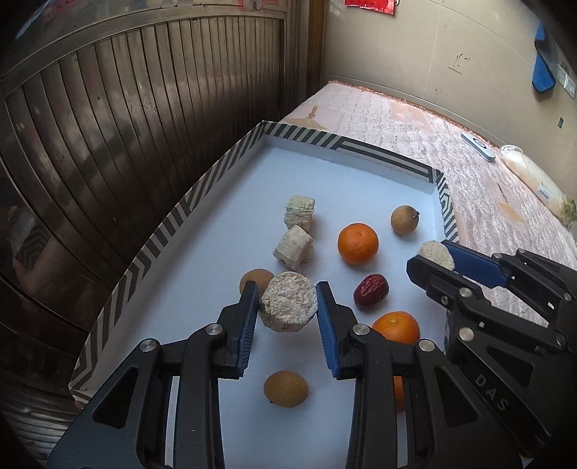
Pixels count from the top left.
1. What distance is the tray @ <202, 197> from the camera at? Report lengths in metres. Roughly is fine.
That's 0.18 m.
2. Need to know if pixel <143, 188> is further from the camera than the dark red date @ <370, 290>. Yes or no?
yes
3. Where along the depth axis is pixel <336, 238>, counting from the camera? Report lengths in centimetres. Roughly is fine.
18 cm from the camera.
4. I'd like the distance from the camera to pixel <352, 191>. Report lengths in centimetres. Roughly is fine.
22 cm from the camera.
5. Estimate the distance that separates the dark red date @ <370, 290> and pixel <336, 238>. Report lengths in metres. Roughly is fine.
Around 0.06 m, point to point.
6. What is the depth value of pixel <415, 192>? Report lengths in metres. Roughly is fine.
Close to 0.22 m.
